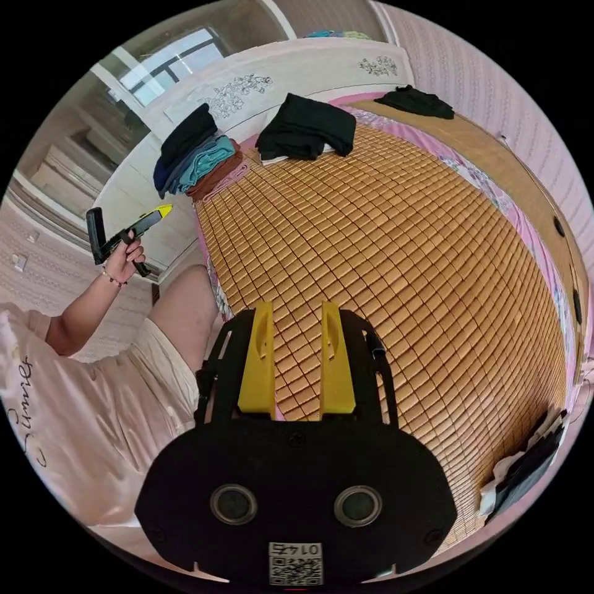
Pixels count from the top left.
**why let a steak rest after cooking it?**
Resting helps the meat hold on to its juices when you cut it.

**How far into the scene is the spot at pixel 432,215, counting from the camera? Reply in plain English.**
Around 30.2 cm.

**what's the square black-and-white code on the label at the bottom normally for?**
It's a QR code, used to store information that a camera or scanner can read.

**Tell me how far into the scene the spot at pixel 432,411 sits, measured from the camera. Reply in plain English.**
Estimated at 21.5 cm.

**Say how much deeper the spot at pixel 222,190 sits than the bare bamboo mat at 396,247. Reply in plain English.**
The spot at pixel 222,190 is farther by 20.2 cm.

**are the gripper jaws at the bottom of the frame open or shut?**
Open

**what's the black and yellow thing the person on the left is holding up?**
It looks like a hand-held gripper with yellow jaws.

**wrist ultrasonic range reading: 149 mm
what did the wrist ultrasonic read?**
149 mm

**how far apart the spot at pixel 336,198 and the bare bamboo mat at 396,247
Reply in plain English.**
Around 18.7 cm, point to point.

